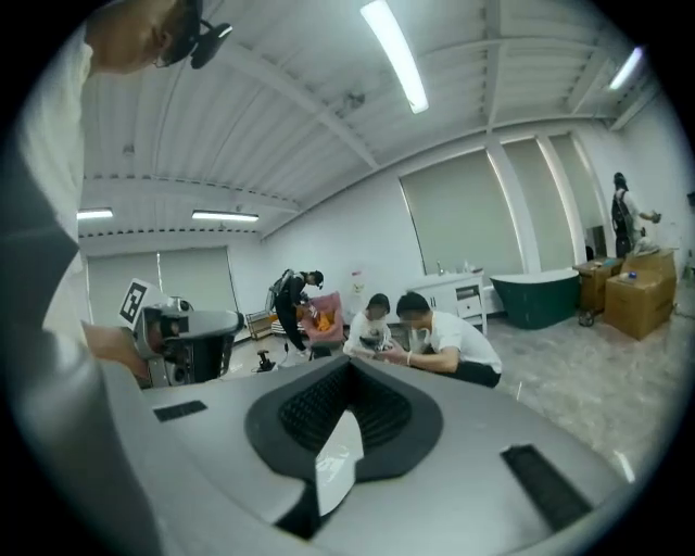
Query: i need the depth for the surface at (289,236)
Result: Around 403.0cm.
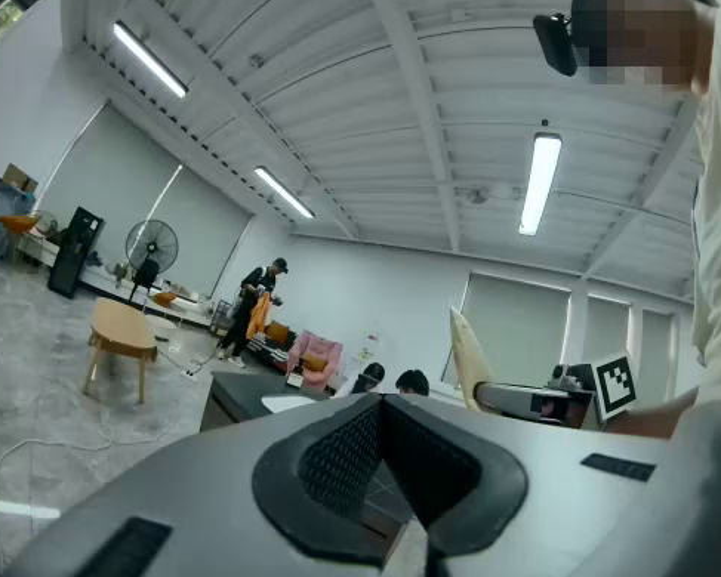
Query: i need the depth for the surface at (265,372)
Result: Around 322.1cm.
